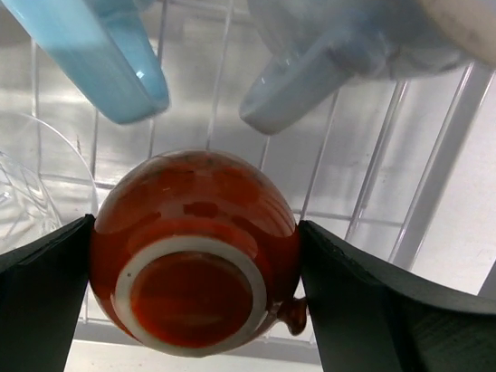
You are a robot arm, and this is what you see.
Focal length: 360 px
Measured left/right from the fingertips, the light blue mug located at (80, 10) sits 2.0 centimeters to the left.
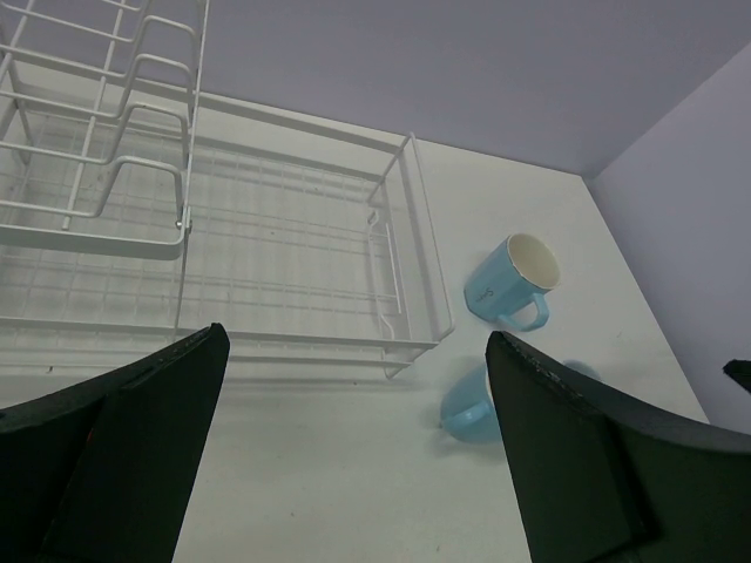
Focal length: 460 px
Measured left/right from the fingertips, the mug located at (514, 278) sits 16.7 centimeters to the right.
